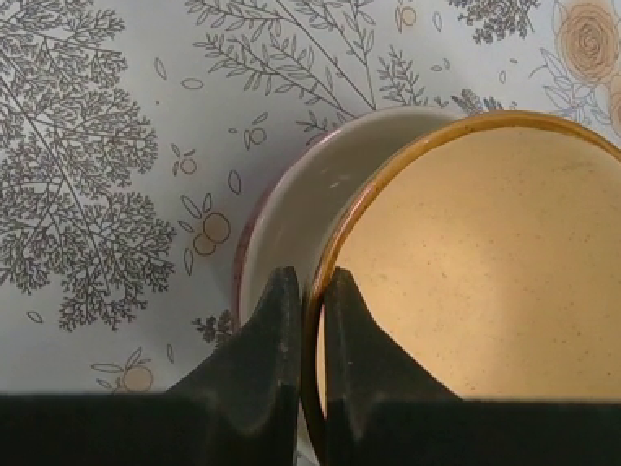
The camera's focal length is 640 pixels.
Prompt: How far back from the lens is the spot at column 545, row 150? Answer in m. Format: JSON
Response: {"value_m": 0.157}

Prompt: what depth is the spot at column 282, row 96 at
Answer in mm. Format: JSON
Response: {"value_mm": 240}

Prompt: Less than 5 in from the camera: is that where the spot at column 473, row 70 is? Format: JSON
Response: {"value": false}

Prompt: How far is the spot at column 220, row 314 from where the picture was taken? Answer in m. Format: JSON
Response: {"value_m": 0.236}

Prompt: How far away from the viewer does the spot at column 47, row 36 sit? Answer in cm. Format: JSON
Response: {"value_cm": 20.8}

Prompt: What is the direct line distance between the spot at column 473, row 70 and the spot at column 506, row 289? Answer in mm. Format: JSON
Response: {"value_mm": 134}

